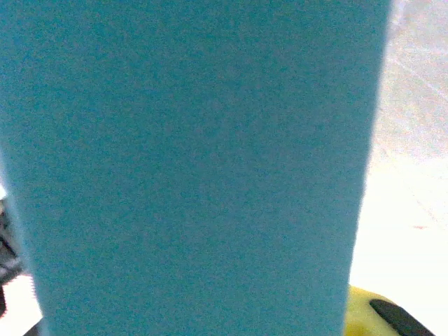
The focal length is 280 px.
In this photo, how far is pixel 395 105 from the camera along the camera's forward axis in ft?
0.356

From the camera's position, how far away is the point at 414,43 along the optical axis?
0.304 ft

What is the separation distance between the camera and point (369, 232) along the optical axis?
15.8cm

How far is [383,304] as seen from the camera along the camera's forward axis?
6.1 centimetres

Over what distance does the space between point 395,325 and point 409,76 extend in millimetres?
86

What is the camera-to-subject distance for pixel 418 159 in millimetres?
112

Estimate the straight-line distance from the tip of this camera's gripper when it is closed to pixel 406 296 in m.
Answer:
0.132

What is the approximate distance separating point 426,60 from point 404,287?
128 millimetres

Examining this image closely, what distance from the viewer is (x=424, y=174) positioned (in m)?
0.113

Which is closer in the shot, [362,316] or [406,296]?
[362,316]

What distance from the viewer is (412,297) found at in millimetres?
156

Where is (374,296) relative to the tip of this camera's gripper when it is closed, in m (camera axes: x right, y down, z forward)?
(0.035, -0.005, -0.028)

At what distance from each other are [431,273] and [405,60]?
106mm

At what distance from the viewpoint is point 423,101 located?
3.91 inches

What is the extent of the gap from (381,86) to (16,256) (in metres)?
0.300

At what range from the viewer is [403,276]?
0.500ft

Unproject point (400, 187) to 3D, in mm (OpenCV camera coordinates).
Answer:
(83, 8, 126)

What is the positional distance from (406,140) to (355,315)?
8.4cm

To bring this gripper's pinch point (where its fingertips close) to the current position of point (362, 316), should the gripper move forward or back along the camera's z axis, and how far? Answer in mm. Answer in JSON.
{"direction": "back", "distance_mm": 35}

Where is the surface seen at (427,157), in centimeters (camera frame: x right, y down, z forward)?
(8.2, -0.5, 10.9)

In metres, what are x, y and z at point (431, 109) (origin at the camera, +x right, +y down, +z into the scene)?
(0.076, -0.022, 0.098)
